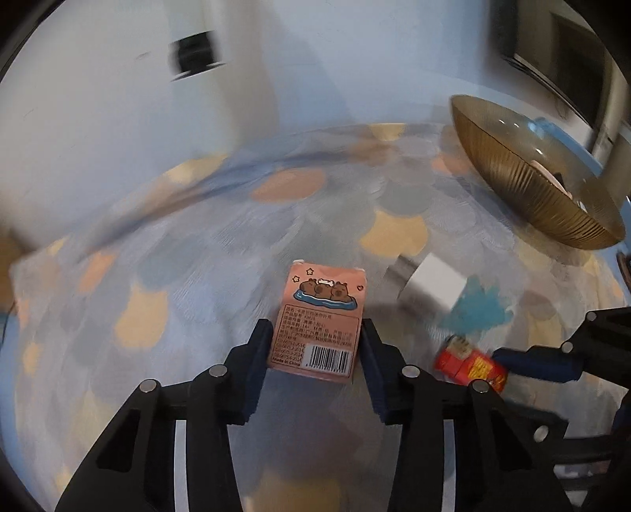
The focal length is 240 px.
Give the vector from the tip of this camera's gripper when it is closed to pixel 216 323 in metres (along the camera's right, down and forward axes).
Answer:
(-0.056, 0.001, 0.001)

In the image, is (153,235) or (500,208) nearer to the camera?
(153,235)

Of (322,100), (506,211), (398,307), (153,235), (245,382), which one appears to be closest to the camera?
(245,382)

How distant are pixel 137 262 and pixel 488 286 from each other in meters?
0.26

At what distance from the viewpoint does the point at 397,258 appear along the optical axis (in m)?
0.16

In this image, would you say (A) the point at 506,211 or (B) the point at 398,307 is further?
(A) the point at 506,211

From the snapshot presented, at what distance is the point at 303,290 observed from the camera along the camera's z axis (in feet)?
0.39

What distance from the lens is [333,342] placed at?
0.344 ft

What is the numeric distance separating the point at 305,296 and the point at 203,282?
0.228 ft

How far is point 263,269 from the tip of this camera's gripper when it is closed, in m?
0.04

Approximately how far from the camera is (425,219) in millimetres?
180

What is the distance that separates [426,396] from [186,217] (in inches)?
7.31

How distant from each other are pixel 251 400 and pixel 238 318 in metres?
0.06

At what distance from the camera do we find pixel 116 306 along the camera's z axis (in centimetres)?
13.9

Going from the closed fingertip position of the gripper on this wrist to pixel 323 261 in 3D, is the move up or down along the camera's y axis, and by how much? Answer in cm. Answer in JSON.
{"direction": "up", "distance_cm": 3.6}

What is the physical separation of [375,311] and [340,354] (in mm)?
45

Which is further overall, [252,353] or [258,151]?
[258,151]

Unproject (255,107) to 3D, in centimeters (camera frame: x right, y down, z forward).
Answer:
(-6.3, -17.3, 22.3)

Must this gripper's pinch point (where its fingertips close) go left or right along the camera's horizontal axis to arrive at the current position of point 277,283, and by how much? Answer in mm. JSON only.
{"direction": "left", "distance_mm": 20}

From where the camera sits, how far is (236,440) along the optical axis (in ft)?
0.32

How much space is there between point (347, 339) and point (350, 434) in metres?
0.05

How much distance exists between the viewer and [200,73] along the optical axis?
11.8 cm

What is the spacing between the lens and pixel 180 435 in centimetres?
9.5

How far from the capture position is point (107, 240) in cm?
16.2

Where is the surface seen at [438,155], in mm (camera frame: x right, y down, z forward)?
(144, -124, 232)

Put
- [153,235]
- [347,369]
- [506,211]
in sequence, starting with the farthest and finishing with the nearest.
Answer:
[506,211] > [153,235] > [347,369]

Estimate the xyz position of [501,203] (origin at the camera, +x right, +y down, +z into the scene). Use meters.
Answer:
(0.197, -0.062, 0.191)
